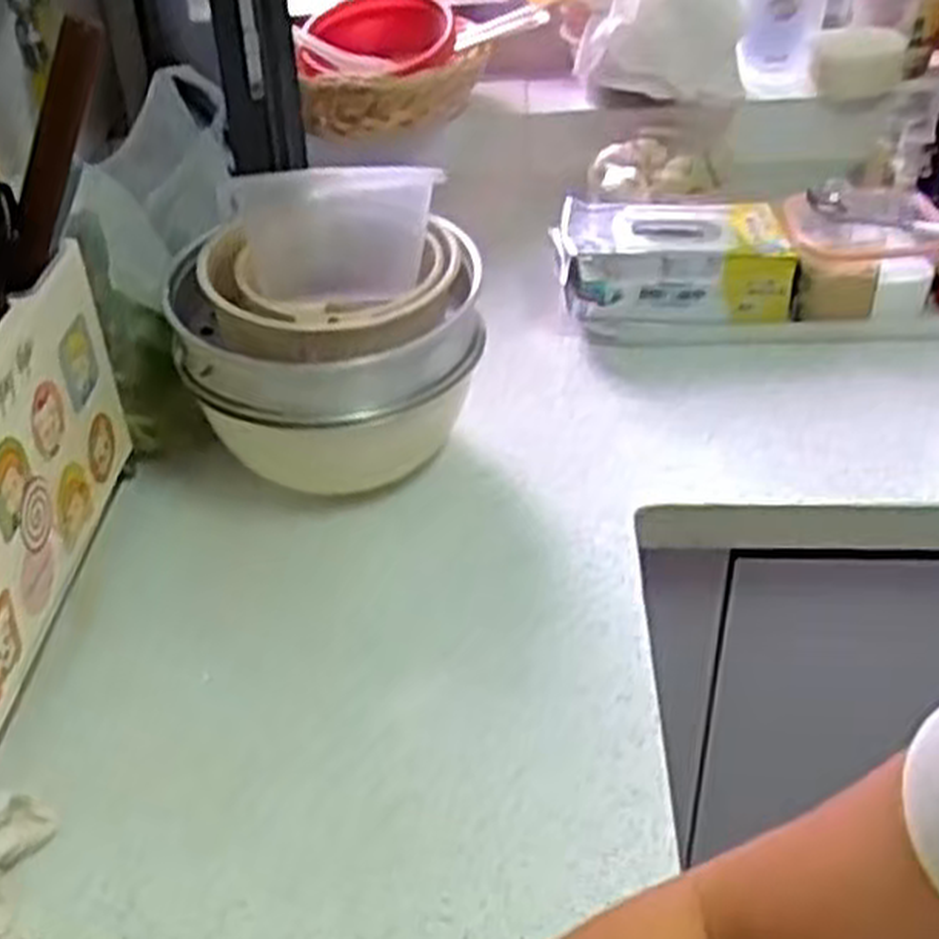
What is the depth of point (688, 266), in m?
1.088
